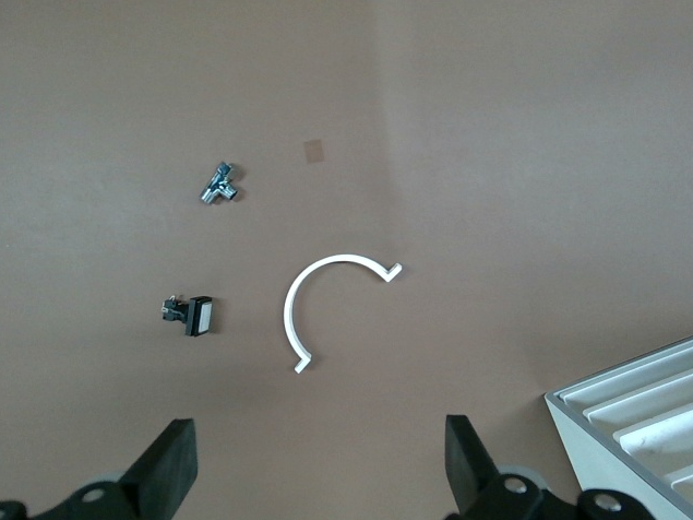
Operator: What's the straight distance from the surface at (286, 398) over to the surface at (260, 256)? Use a full sentence.
Robot: A straight line from the surface at (286, 398) to the surface at (260, 256) would be 20.1 cm long.
Operator: Work out how far the surface at (278, 197) is from the camera's viewpoint. Use a full sentence.
Robot: The image puts the surface at (278, 197) at a depth of 57.2 cm.
Operator: Can you tell how far the surface at (286, 398) is from the camera? Use a full sentence.
Robot: The image puts the surface at (286, 398) at a depth of 58.8 cm.
